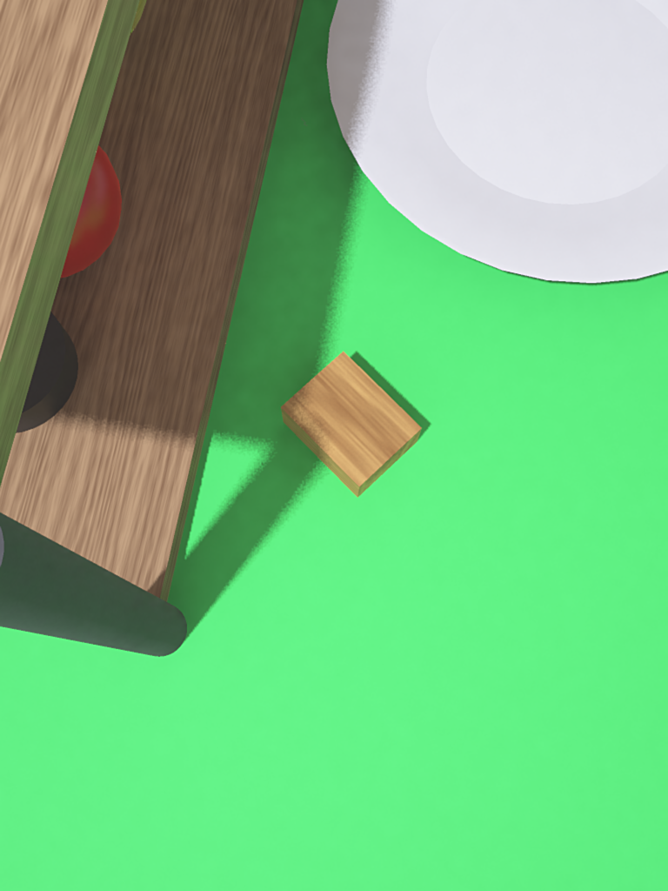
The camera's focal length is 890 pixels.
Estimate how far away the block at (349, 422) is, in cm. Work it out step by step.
Real size ≈ 4.8 cm
Edge pixels: (309, 382), (391, 464)
Size in the image = sqrt((391 - 309)^2 + (464 - 382)^2) = 116 px
Distance from the camera = focal length * real size / size in the image = 890 * 4.8 / 116 = 36.8 cm
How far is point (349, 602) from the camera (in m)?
0.366
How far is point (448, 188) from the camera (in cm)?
40.6
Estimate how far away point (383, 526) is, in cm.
37.5
